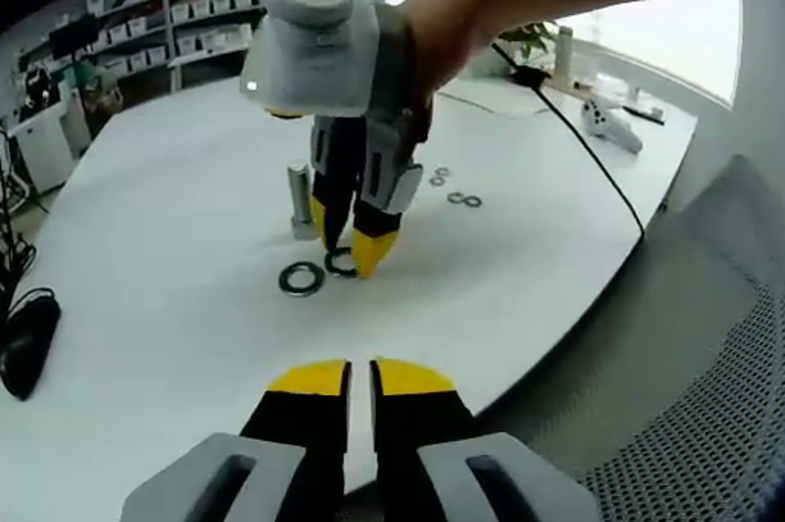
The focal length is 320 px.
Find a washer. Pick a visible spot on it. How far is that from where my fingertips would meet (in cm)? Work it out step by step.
Where the fingertips would meet: at (347, 342), depth ≈ 12.4 cm
Washer: at (310, 266), depth ≈ 26.3 cm
Ahead = object depth - fingertip depth = 26.3 - 12.4 = 13.9 cm
Right of the fingertips ≈ -3.3 cm
Down from the fingertips ≈ -1.1 cm
Total distance = √(ahead² + right² + down²) = √(13.9² + (-3.3)² + (-1.1)²) = 14.3 cm
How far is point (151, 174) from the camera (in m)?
0.430
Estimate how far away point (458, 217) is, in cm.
30.8
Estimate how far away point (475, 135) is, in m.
0.478
